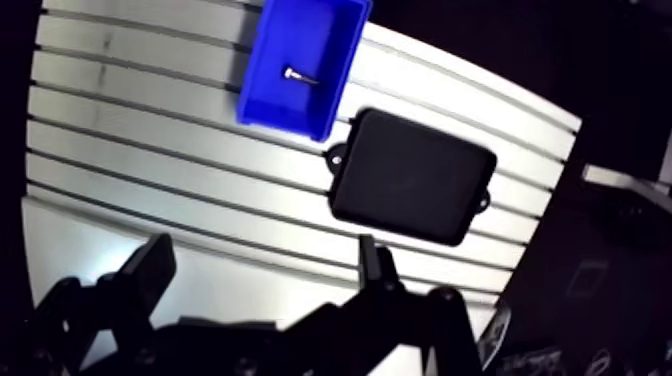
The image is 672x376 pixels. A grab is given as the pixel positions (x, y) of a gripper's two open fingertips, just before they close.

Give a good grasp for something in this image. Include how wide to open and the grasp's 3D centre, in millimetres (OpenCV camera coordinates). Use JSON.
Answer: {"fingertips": [[390, 240], [399, 219]], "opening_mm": 33, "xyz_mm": [87, 44, 528]}

